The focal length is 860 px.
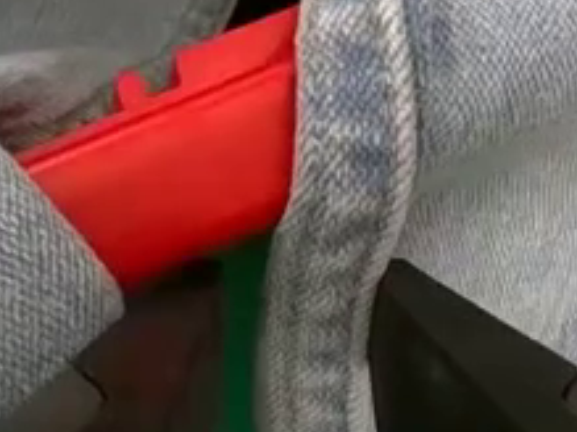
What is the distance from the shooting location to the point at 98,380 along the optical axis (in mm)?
71

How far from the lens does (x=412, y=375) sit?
8.9 centimetres

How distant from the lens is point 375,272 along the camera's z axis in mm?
96

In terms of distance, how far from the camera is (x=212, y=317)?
90 mm

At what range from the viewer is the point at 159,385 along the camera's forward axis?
7.1 centimetres

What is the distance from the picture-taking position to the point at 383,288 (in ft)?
0.324

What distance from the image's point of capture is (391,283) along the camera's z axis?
3.91 inches
